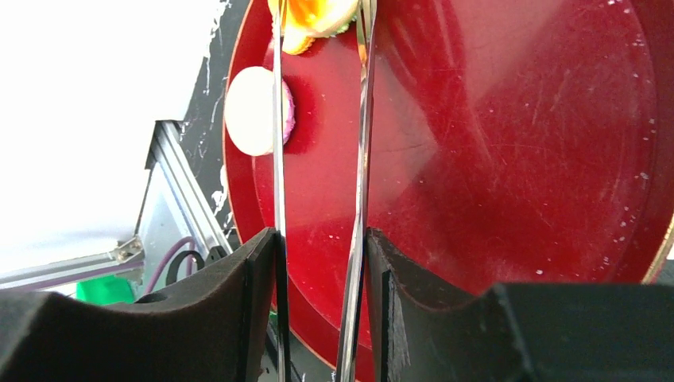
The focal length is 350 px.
The camera depth at the spot at pixel column 481, row 114 is 175 mm.
The estimated depth of the spot at pixel column 194, row 317 from the camera is 61 mm.
The spot at pixel column 628, row 232 sits 138 mm from the camera.
The distance between the lens and the spot at pixel column 523, row 72 is 160 mm.
From the lens, the spot at pixel column 568, row 82 is about 148 mm away.
For the spot at pixel column 350, row 333 versus the spot at pixel column 5, row 157, the deeper object is the spot at pixel column 5, row 157.
The spot at pixel column 5, row 157 and the spot at pixel column 568, row 82 are 548 mm apart.
